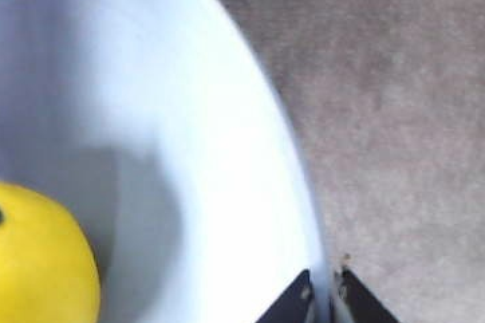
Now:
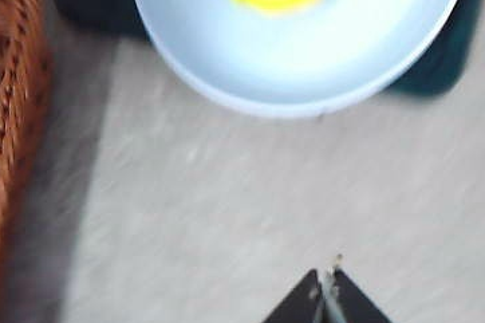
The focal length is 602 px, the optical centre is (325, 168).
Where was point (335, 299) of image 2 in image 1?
on the gripper
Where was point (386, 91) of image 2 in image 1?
out of view
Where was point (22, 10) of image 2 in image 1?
out of view
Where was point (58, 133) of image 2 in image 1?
out of view
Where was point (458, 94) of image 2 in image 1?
out of view
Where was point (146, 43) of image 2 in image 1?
out of view
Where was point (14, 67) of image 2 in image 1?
out of view
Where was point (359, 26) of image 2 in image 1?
out of view
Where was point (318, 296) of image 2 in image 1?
on the gripper
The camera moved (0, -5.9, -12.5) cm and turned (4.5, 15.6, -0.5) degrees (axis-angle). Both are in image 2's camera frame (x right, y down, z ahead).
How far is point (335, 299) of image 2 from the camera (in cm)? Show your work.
Match in image 1: it moves with the camera, so can't triangulate
Estimated depth ≈ 11.2 cm
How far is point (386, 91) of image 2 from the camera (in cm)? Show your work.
Match in image 1: out of view, so can't triangulate
Estimated depth ≈ 34.8 cm
